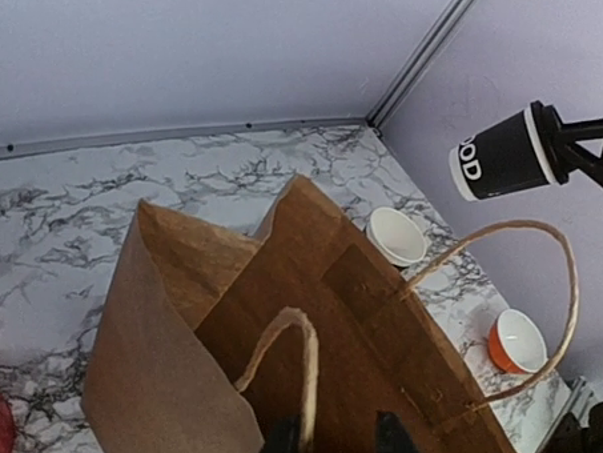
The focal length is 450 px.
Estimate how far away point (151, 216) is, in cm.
18.6
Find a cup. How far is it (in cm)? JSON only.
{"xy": [394, 233], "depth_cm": 62.2}
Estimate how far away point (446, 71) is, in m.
0.905
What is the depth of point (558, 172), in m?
0.390
